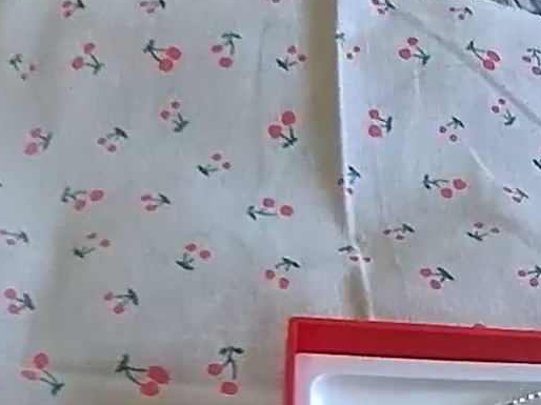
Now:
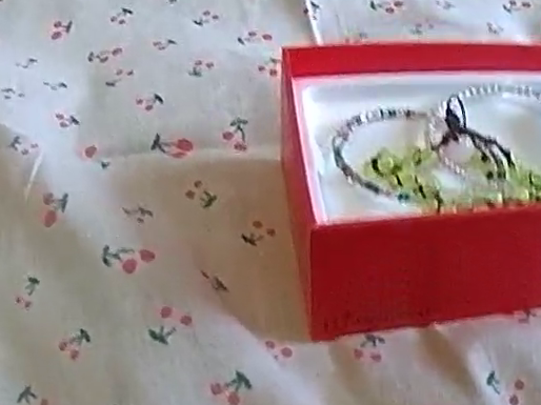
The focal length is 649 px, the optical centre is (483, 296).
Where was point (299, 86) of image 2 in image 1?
[304, 369]
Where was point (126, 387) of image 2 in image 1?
out of view
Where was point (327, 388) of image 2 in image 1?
out of view
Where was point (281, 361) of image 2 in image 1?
out of view
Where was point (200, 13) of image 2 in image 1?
[208, 155]
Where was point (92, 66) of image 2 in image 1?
[63, 213]
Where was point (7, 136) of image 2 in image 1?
out of view
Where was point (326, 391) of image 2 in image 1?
out of view
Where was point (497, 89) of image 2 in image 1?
out of view
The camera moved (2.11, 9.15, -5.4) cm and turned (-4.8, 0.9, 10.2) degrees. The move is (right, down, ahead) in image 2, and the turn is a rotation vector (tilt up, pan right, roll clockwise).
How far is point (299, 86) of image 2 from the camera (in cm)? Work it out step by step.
Same point in image 1: (304, 369)
Lens distortion: too large to triangulate
Depth: about 22.4 cm
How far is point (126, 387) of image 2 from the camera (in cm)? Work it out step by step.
Same point in image 1: out of view, so can't triangulate
Depth: about 17.4 cm
